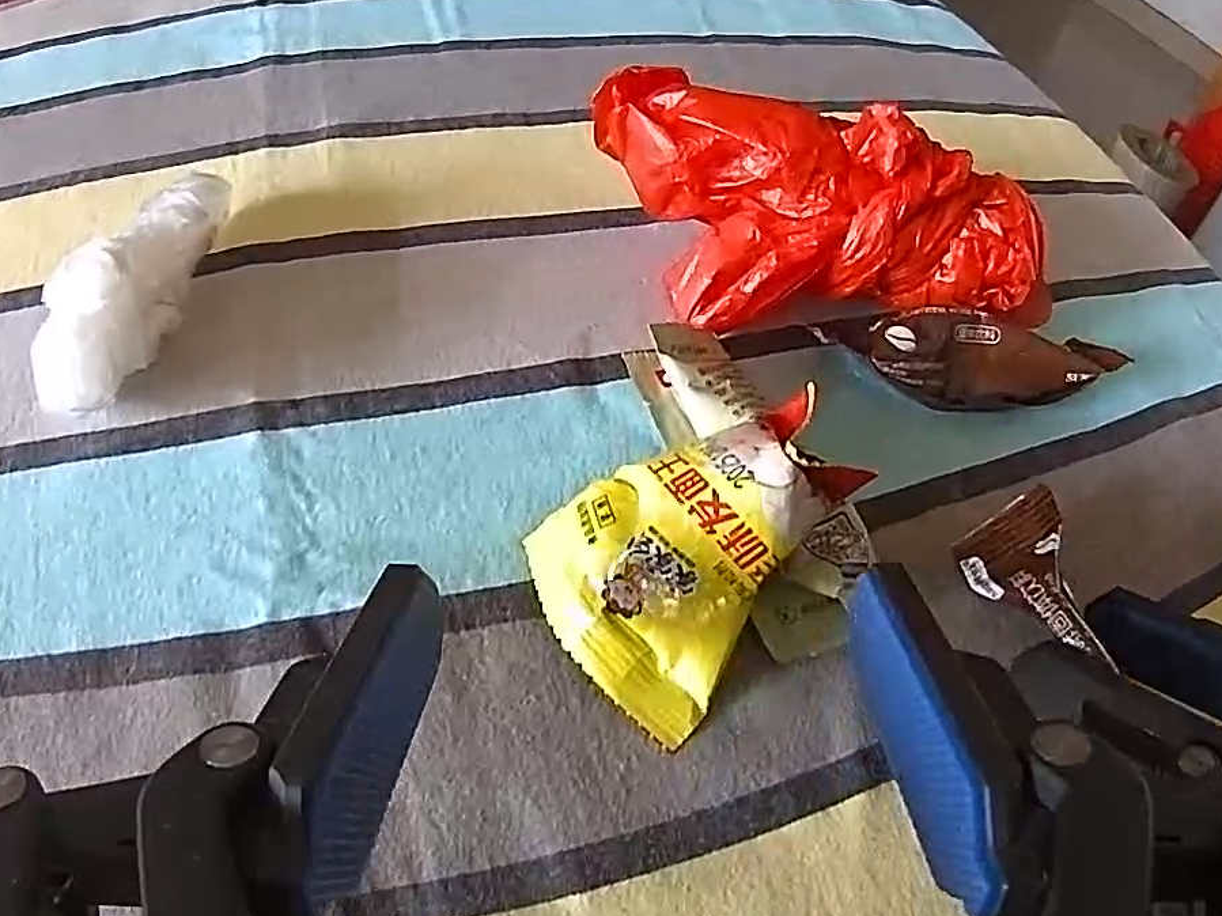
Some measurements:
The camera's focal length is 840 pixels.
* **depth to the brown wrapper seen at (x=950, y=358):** 0.20 metres
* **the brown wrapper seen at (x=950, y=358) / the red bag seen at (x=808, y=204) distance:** 0.05 metres
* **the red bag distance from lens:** 0.19 metres
